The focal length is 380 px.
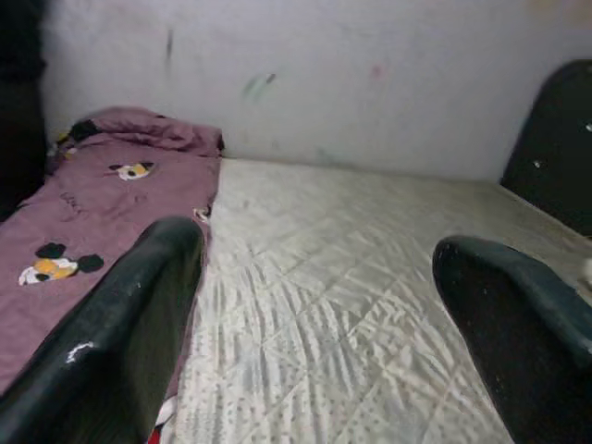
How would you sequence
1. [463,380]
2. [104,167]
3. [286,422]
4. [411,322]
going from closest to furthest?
[286,422] → [463,380] → [411,322] → [104,167]

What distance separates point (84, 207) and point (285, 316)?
552mm

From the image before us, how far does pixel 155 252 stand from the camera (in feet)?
0.258

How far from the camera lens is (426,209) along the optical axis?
1.283 meters

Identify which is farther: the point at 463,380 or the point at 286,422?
the point at 463,380

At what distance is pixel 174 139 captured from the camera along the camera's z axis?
1258mm

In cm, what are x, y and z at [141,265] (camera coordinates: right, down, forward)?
(-3.1, 0.9, 7.3)

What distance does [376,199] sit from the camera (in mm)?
1288

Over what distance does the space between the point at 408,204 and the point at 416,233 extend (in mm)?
216

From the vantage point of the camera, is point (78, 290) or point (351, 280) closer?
point (78, 290)

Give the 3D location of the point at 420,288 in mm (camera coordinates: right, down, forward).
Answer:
(280, 156, 855)

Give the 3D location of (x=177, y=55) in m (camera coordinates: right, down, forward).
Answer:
(-0.399, -0.543, 1.238)

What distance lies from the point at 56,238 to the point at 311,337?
1.837ft

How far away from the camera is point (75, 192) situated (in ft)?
3.036

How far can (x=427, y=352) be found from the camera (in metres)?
0.676

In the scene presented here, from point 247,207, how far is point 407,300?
50.6cm

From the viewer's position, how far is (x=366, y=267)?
894 millimetres

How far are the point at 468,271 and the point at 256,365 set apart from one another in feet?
1.844

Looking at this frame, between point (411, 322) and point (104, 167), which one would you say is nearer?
point (411, 322)

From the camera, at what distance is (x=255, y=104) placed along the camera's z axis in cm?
136.0

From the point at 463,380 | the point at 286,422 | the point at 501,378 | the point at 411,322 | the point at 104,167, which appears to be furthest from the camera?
the point at 104,167

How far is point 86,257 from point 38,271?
3.18 inches

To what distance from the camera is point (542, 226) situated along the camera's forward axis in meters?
1.345
